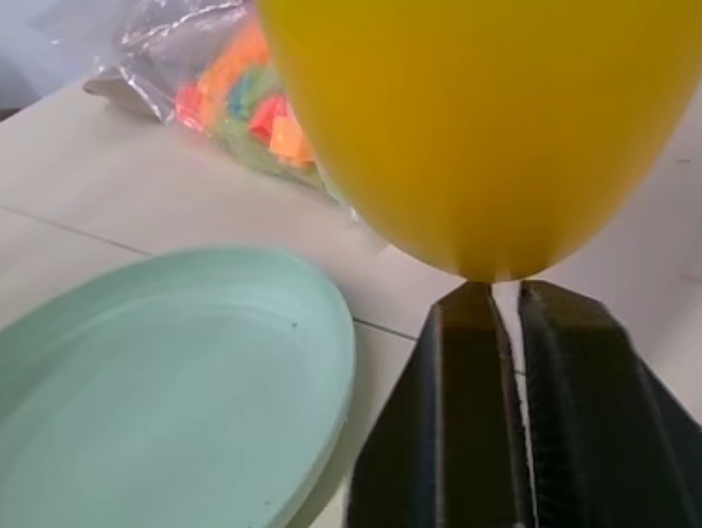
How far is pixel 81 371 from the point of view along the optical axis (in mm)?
327

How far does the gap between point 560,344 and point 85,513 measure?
0.225 meters

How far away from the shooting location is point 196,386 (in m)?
0.291

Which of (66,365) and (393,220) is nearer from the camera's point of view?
(393,220)

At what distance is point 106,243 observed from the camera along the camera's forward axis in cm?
43.1

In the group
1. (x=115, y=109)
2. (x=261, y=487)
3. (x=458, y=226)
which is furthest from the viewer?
(x=115, y=109)

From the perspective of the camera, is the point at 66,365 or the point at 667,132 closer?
the point at 667,132

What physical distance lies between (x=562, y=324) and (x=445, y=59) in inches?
1.17

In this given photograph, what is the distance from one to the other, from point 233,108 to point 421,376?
0.371m

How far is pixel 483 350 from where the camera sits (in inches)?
2.91

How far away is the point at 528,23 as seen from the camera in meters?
0.069

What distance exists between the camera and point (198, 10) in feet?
1.751

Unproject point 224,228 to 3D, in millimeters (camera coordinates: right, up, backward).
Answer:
(-66, 19, -398)

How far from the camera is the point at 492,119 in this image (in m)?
0.077

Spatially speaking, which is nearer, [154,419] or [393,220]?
[393,220]

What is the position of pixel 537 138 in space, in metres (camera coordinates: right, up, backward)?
(0.020, 0.013, -0.078)

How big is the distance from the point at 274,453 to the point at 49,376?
0.453 feet

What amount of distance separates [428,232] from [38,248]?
0.412 metres

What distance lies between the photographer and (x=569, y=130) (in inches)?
3.08

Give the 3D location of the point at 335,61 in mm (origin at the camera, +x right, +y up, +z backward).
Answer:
(-2, 22, -80)

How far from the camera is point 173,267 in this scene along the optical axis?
34.4 centimetres

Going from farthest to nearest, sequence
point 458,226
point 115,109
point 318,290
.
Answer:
1. point 115,109
2. point 318,290
3. point 458,226

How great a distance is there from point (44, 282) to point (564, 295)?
1.265 feet
